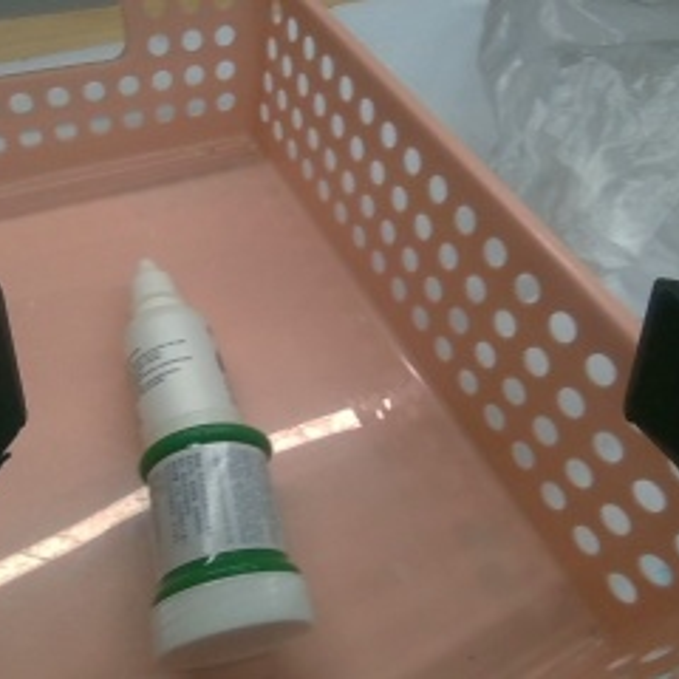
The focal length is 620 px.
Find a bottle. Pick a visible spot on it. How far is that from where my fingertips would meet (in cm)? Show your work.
Where the fingertips would meet: at (322, 313), depth ~ 10.8 cm
Bottle: at (199, 496), depth ~ 15.9 cm
Ahead = object depth - fingertip depth = 15.9 - 10.8 = 5.1 cm
Right of the fingertips ~ -2.9 cm
Down from the fingertips ~ 4.5 cm
Distance = sqrt(ahead**2 + right**2 + down**2) = sqrt(5.1**2 + (-2.9)**2 + 4.5**2) = 7.4 cm
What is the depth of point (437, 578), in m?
0.189
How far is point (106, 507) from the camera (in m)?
0.192
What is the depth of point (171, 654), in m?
0.144
